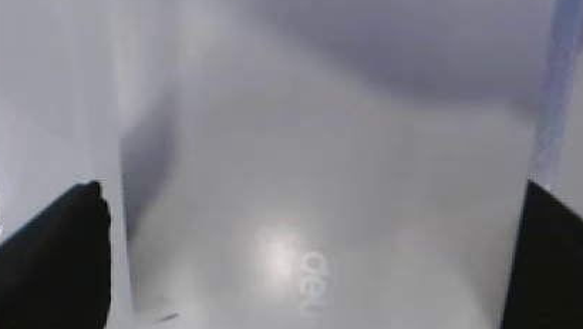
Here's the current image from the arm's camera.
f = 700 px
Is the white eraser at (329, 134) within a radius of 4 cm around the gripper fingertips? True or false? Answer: True.
